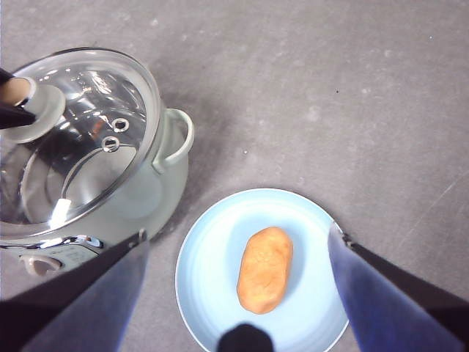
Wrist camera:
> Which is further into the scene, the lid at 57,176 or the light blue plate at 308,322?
the lid
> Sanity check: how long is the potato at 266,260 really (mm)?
roughly 88 millimeters
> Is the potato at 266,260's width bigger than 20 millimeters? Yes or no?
yes
